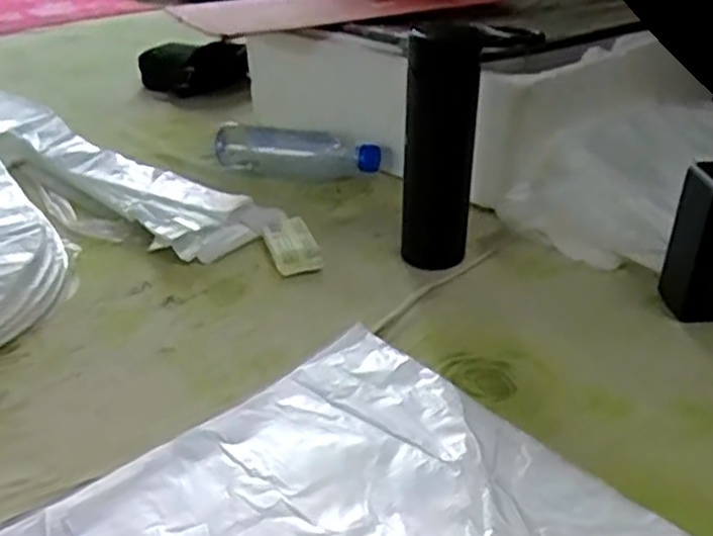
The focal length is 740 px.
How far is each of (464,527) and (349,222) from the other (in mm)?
437

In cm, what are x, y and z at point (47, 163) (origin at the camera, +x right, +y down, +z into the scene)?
(-39.9, -13.5, 95.5)

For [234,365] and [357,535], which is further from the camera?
[234,365]

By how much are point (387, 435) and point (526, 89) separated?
389 mm

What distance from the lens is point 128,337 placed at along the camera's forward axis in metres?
0.627

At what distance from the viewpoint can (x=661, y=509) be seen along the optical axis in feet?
1.499

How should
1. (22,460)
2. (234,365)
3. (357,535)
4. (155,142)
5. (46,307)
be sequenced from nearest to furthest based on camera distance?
1. (357,535)
2. (22,460)
3. (234,365)
4. (46,307)
5. (155,142)

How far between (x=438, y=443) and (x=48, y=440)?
0.276m

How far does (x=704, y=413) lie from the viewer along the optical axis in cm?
52.8

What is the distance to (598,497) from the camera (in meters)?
0.453

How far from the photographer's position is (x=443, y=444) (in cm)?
48.9

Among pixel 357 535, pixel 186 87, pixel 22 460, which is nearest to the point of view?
pixel 357 535

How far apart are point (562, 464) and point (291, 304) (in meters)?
0.285

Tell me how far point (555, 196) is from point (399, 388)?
27.6 centimetres

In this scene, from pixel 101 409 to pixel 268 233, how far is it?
27.0 cm

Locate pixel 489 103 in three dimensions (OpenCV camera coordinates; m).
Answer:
(0.130, -0.160, 0.722)

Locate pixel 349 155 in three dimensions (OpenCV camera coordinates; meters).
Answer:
(-0.008, -0.141, 0.928)

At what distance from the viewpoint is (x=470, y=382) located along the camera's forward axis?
22.67 inches

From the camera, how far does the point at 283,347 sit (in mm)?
618

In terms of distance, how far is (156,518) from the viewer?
1.476 feet

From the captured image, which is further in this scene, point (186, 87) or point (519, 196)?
point (186, 87)

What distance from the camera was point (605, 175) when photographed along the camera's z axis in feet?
2.416

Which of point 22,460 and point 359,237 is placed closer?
point 22,460
